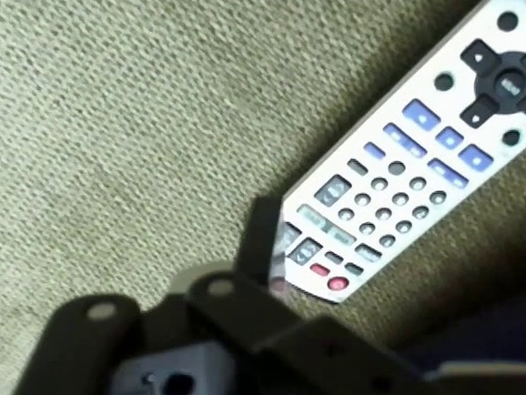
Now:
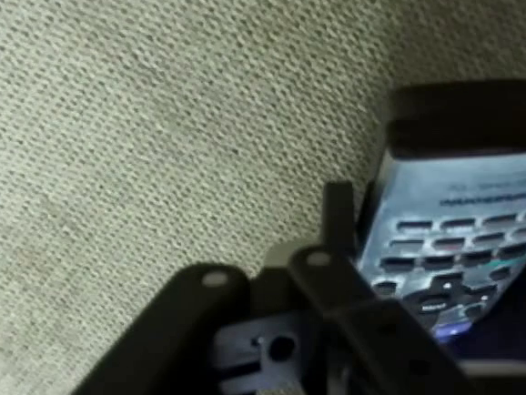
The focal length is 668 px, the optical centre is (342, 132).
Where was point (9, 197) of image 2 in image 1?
[61, 166]
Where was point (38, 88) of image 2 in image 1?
[105, 57]
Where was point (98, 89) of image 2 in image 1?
[169, 61]
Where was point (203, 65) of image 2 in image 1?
[281, 42]
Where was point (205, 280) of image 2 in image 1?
on the gripper
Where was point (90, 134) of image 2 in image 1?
[155, 106]
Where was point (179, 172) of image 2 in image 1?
[242, 147]
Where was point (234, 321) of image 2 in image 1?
on the gripper
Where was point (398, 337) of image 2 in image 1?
on the gripper
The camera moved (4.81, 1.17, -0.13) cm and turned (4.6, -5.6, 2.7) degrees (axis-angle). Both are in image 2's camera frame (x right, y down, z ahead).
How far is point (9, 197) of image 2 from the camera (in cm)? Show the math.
Match in image 1: (61, 166)
Lens distortion: small
Without the rotation = (61, 166) rotated by (-4.6, 5.6, -2.7) degrees = (136, 229)
Shift in x = 136 - 9 = 127 px
Pixels from centre = 136 - 342 = -206 px
Depth = (focal length * move right - pixels from centre * move ahead) / shift = (668 * 4.81 - (-206) * (-0.13)) / 127 = (3213.08 - 26.78) / 127 = 3186.3 / 127 = 25.1 cm
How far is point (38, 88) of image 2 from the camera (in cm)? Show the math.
Match in image 1: (105, 57)
Lens distortion: small
Without the rotation = (105, 57) rotated by (-4.6, 5.6, -2.7) degrees = (175, 122)
Shift in x = 175 - 38 = 137 px
Pixels from centre = 175 - 342 = -167 px
Depth = (focal length * move right - pixels from centre * move ahead) / shift = (668 * 4.81 - (-167) * (-0.13)) / 137 = (3213.08 - 21.71) / 137 = 3191.37 / 137 = 23.3 cm
